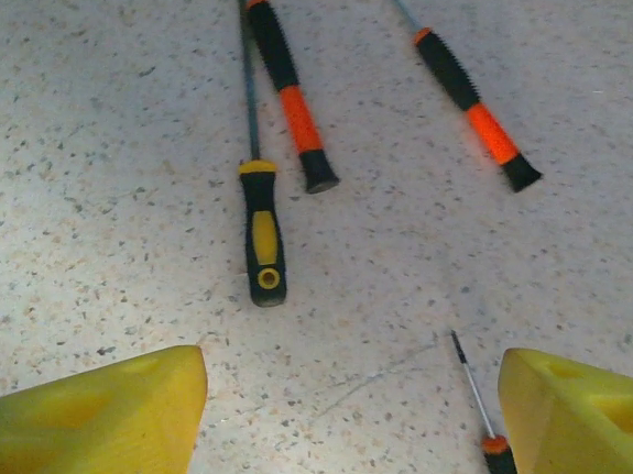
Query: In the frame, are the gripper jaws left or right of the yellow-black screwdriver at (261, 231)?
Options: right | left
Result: right
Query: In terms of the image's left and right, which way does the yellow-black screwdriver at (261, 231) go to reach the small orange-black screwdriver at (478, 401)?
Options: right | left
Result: right
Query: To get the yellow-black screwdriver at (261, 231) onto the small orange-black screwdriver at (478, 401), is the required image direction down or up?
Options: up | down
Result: down
